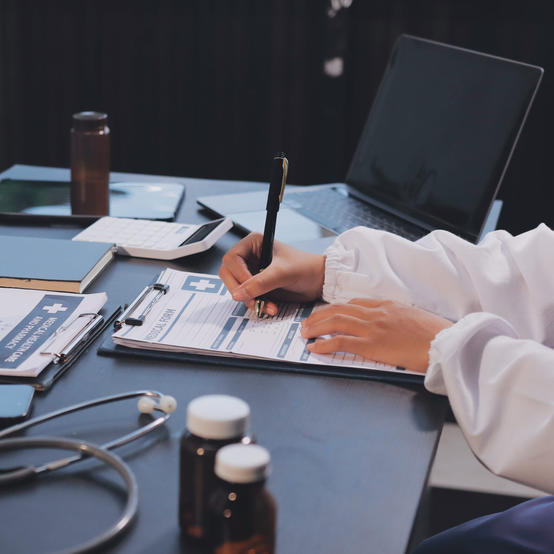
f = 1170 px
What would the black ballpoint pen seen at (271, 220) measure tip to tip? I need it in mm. 150
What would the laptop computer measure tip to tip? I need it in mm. 389
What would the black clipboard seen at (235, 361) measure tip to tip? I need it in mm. 258
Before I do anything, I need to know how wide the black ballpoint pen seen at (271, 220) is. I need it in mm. 10
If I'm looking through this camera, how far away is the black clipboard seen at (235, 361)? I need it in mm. 970
